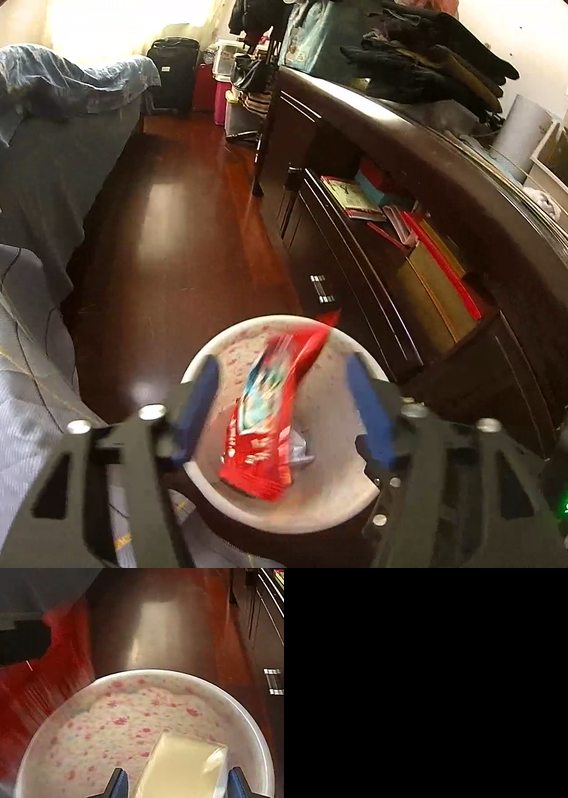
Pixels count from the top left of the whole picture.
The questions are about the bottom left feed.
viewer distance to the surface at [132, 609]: 123.7 cm
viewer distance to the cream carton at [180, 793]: 10.3 cm
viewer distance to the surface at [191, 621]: 110.1 cm
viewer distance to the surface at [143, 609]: 122.7 cm
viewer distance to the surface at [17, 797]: 18.6 cm
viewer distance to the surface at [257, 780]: 17.2 cm
